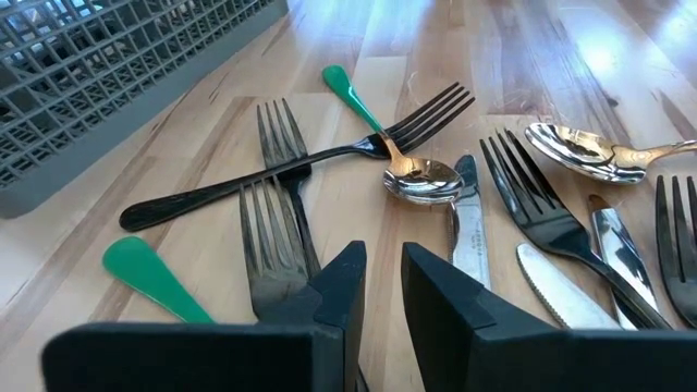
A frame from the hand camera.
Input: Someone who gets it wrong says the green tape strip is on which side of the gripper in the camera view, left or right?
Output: right
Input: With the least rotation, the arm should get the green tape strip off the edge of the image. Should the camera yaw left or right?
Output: right
